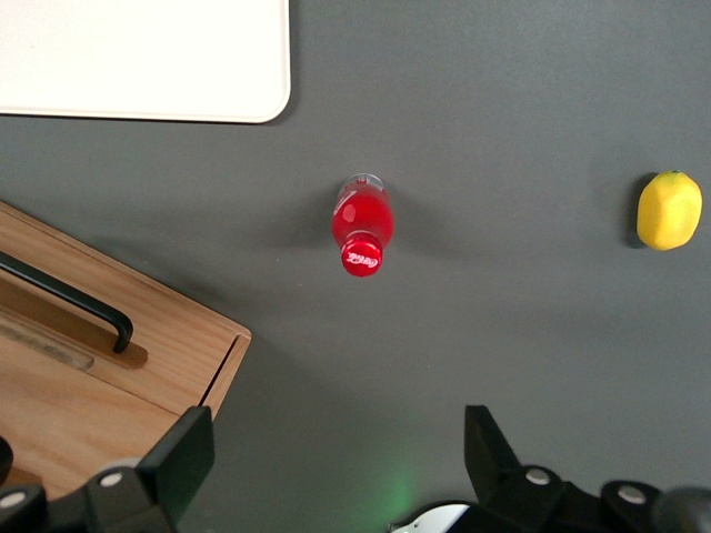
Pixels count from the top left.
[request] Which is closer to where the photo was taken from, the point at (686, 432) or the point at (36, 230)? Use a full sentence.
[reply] The nearer to the camera, of the point at (686, 432) and the point at (36, 230), is the point at (36, 230).
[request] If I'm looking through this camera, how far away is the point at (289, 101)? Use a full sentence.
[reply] The point at (289, 101) has a depth from the camera of 41.9 centimeters.
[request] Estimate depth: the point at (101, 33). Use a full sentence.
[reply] Along the camera's viewing axis, the point at (101, 33) is 39.4 centimeters out.
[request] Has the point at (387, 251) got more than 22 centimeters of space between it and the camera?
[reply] yes
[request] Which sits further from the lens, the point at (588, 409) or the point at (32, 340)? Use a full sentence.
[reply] Comparing how far the point at (32, 340) and the point at (588, 409) are from the camera, the farther is the point at (588, 409).
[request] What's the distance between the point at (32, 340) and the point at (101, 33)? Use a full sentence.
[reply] A string stretched from the point at (32, 340) to the point at (101, 33) would measure 28.2 centimeters.
